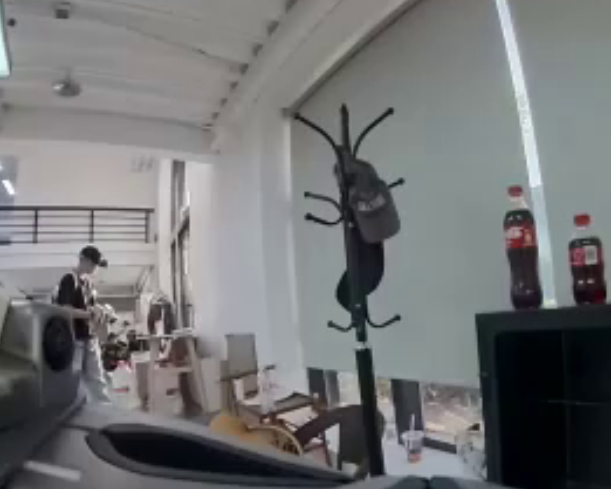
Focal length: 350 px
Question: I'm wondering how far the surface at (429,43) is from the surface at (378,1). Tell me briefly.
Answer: roughly 44.9cm

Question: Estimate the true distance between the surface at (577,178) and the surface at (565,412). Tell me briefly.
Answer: They're about 70.3cm apart.

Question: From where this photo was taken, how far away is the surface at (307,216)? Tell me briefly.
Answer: It's 109.7cm away.

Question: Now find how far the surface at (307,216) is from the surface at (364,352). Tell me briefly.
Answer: I get 44.0cm.

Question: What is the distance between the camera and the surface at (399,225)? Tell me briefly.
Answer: The depth is 104.3cm.

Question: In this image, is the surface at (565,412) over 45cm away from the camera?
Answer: Yes.

